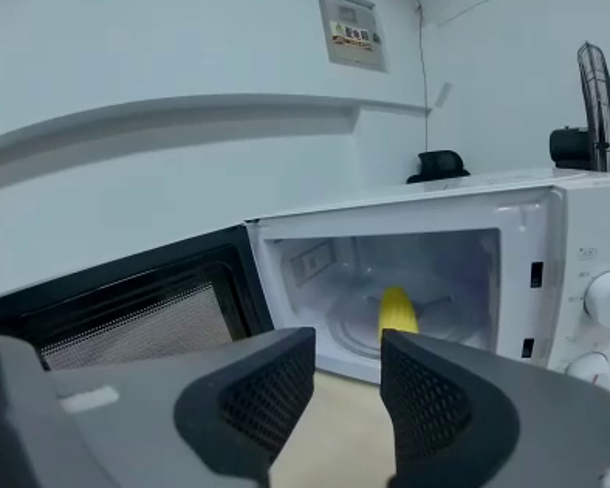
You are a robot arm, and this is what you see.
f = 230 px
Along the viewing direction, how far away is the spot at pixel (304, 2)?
866 millimetres.
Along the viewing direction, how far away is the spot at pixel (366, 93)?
1094 millimetres.
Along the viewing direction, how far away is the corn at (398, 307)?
309 millimetres.
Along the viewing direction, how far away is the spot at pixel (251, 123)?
1028 millimetres.
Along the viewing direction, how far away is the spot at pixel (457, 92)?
1176 millimetres.
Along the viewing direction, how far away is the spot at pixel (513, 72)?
815 millimetres.
